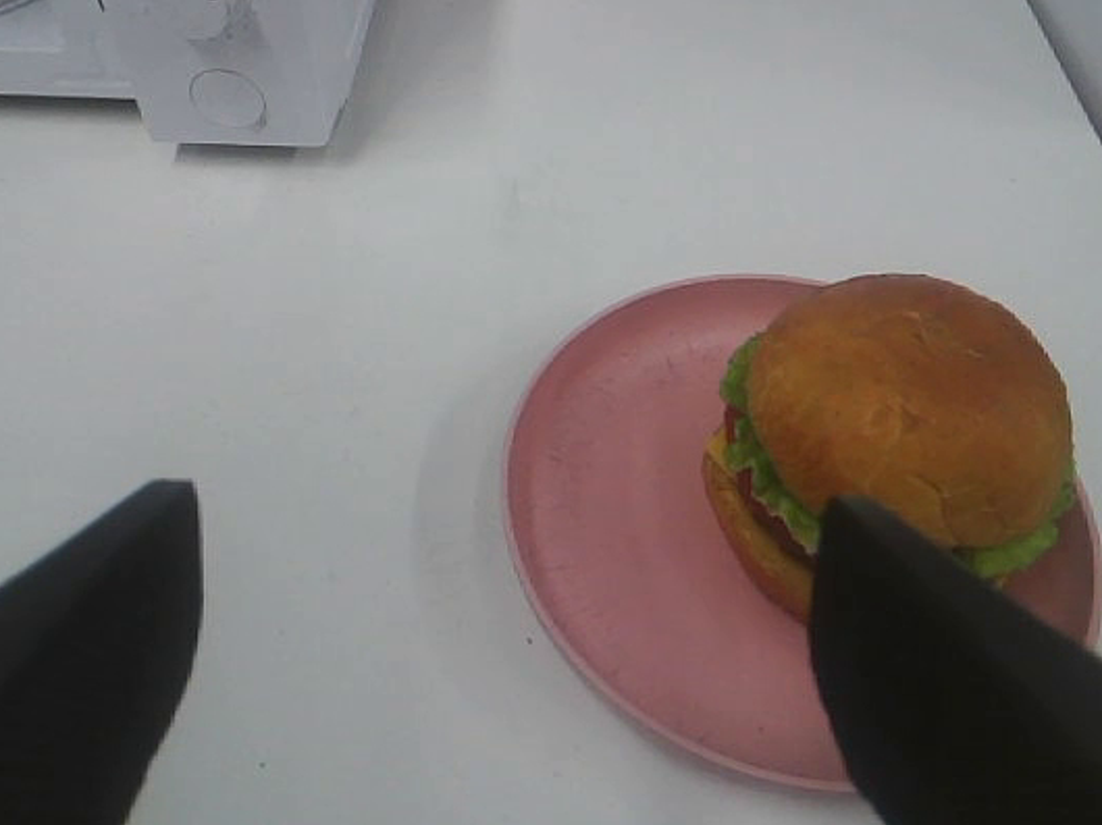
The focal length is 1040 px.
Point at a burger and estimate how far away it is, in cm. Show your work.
Pixel: (905, 402)
Edges: (703, 473), (1069, 407)
Size in pixels = sqrt((1069 - 703)^2 + (473 - 407)^2) = 372 px
Actual size ≈ 11.1 cm
Depth = focal length * actual size / size in pixels = 1040 * 11.1 / 372 = 31.0 cm
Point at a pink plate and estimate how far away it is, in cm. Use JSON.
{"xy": [616, 493], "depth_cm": 38.1}
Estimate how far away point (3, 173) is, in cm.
52.6
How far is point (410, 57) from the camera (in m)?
0.599
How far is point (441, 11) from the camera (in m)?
0.630
